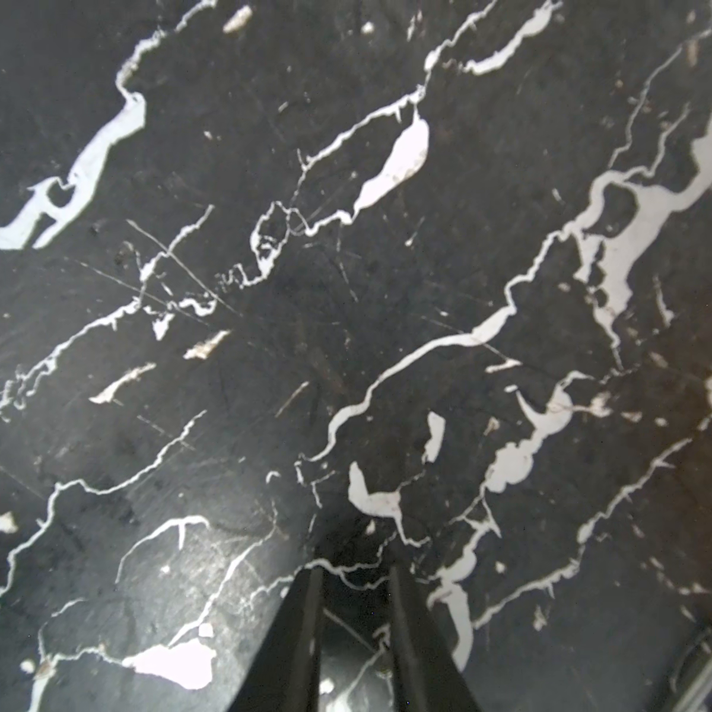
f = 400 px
[request] gripper-frame offset to the blurred short grey metal rod at <708, 671>?
A: 8.2 cm right, 1.5 cm down, 0.9 cm back B: 8.2 cm left, 1.5 cm down, 0.9 cm back
[reply] A
